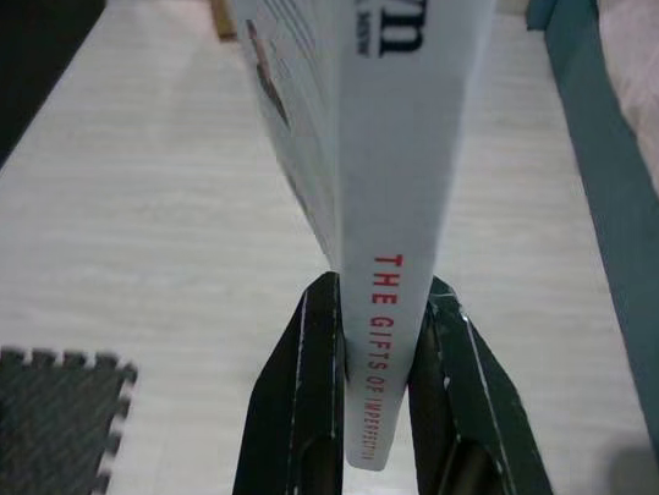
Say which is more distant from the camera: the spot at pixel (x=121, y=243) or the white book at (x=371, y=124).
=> I'd go with the spot at pixel (x=121, y=243).
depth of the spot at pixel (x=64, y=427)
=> 28.7 in or so.
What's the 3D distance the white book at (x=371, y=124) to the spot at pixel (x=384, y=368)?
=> About 1.8 in.
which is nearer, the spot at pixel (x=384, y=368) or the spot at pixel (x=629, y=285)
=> The spot at pixel (x=384, y=368) is in front.
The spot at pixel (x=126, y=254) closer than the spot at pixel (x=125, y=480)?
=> no
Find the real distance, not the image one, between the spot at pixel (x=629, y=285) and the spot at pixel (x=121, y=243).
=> Straight line: 34.6 in.
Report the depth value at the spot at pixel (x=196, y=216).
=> I'd estimate 37.0 in.
